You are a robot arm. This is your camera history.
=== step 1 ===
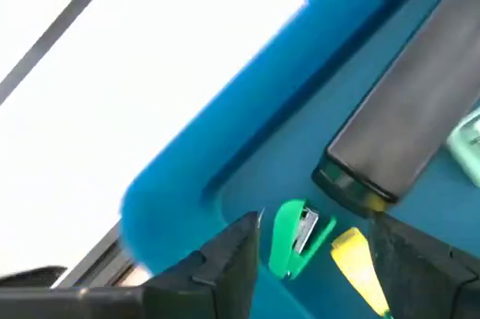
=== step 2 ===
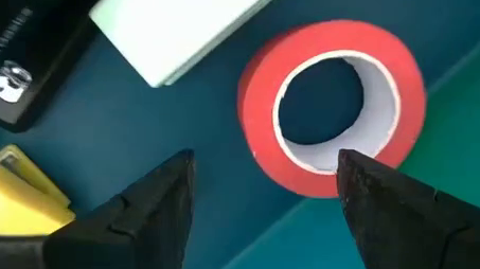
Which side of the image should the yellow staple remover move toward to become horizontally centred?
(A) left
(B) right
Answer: B
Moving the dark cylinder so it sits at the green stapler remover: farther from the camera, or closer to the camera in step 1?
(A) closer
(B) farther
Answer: B
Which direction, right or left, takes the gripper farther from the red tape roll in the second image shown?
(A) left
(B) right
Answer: A
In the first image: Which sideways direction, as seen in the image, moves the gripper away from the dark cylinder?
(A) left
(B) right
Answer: A
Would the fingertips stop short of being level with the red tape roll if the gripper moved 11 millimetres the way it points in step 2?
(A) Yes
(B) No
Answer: A
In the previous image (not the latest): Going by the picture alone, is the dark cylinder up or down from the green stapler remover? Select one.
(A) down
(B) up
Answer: B
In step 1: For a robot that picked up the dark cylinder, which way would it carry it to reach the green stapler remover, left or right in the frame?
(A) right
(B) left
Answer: B
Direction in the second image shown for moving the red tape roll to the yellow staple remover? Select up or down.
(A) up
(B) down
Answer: B
